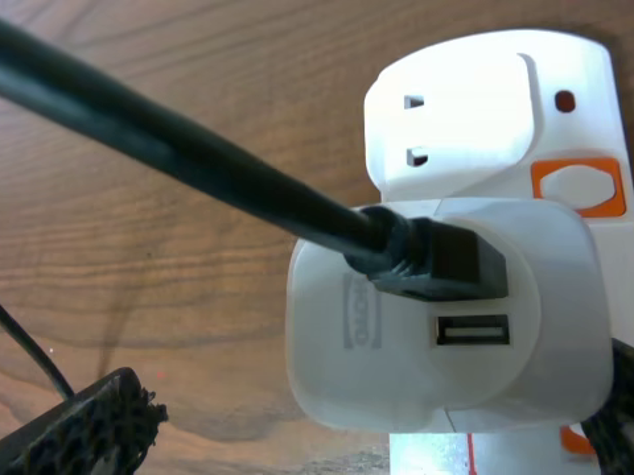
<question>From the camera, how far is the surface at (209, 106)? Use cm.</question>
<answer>20.8 centimetres</answer>
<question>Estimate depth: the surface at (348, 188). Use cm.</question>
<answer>16.5 centimetres</answer>
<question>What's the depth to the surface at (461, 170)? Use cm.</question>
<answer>11.7 centimetres</answer>
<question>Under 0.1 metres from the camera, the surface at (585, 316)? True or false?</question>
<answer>true</answer>
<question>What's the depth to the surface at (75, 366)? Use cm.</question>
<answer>22.0 centimetres</answer>
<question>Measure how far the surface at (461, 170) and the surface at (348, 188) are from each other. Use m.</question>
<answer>0.056 metres</answer>
